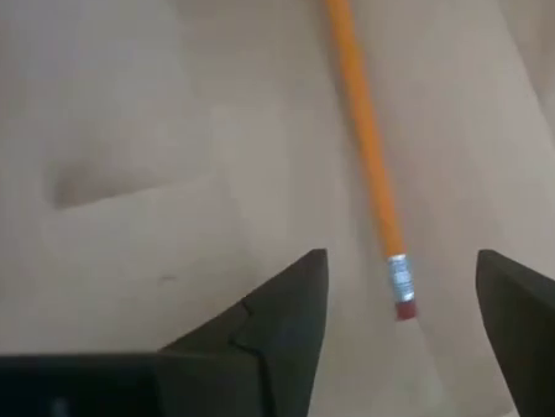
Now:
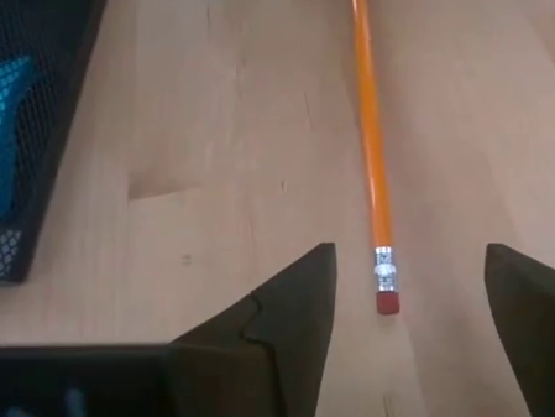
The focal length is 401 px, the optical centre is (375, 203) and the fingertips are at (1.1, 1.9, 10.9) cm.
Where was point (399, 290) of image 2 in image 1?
[415, 297]
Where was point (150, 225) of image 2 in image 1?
[96, 237]
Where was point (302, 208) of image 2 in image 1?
[291, 211]
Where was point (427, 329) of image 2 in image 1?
[441, 332]
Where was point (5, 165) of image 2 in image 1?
out of view
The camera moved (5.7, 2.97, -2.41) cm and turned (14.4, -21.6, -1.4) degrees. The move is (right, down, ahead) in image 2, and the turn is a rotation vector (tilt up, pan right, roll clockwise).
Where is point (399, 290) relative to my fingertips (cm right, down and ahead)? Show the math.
In image 1: (415, 297)
Lens distortion: small
Corrected for the turn = (415, 297) rotated by (-14.4, 21.6, 1.4) degrees = (592, 438)
Shift in x = 592 - 399 = 193 px
Pixels from centre = 592 - 375 = 217 px
Depth = (focal length × move right - pixels from centre × move ahead) / shift = (401 × 5.7 - 217 × (-2.41)) / 193 = (2285.7 - (-522.97)) / 193 = 2808.67 / 193 = 14.6 cm
Right of the camera = (x - centre x) × depth / focal length = (399 - 375) × 14.6 / 401 = 0.9 cm
Down from the camera = (y - centre y) × depth / focal length = (290 - 203) × 14.6 / 401 = 3.2 cm
From the fingertips = (right, down, depth) - fingertips = (0.9, 3.2, 14.6) - (1.1, 1.9, 10.9) = (-0.2, 1.3, 3.7) cm
Between the fingers? no
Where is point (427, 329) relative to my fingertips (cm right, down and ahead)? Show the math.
In image 1: (441, 332)
Lens distortion: small
Corrected for the turn = (441, 332) rotated by (-14.4, 21.6, 1.4) degrees = (634, 495)
Shift in x = 634 - 427 = 207 px
Pixels from centre = 634 - 375 = 259 px
Depth = (focal length × move right - pixels from centre × move ahead) / shift = (401 × 5.7 - 259 × (-2.41)) / 207 = (2285.7 - (-624.19)) / 207 = 2909.89 / 207 = 14.1 cm
Right of the camera = (x - centre x) × depth / focal length = (427 - 375) × 14.1 / 401 = 1.8 cm
Down from the camera = (y - centre y) × depth / focal length = (329 - 203) × 14.1 / 401 = 4.4 cm
From the fingertips = (right, down, depth) - fingertips = (1.8, 4.4, 14.1) - (1.1, 1.9, 10.9) = (0.7, 2.5, 3.2) cm
Between the fingers? no
